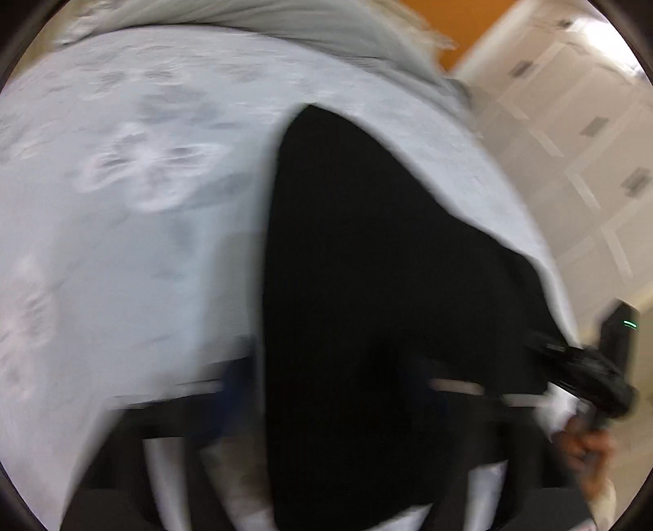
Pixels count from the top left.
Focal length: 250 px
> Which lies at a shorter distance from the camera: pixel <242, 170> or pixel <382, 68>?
pixel <242, 170>
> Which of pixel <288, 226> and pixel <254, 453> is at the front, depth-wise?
pixel <254, 453>
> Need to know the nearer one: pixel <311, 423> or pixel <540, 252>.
pixel <311, 423>
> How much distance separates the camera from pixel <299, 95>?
280 mm
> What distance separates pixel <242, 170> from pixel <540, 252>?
792 mm
